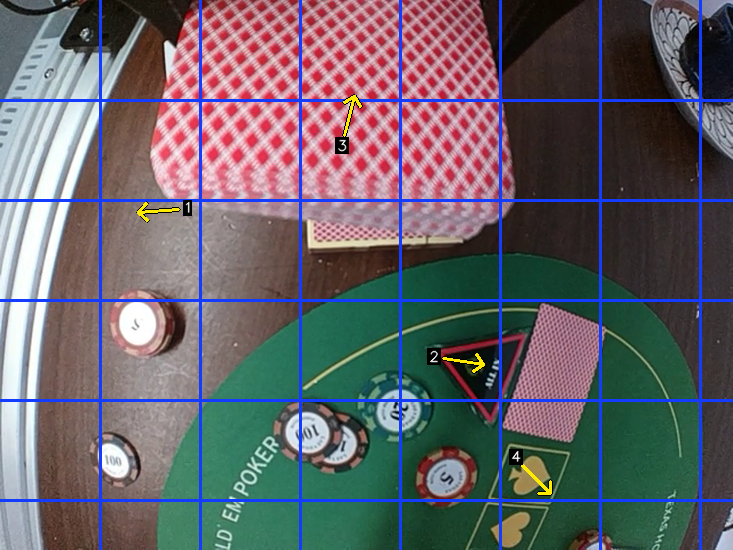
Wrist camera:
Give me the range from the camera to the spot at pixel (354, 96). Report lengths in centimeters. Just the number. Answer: 6.1
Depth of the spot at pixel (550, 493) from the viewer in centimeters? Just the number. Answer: 22.4
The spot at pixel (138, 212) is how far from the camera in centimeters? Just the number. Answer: 22.9
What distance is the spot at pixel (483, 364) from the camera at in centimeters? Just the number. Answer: 22.1
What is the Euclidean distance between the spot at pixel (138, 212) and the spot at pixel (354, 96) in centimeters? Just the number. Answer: 22.3
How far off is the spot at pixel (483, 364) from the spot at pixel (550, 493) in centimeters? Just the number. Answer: 12.5
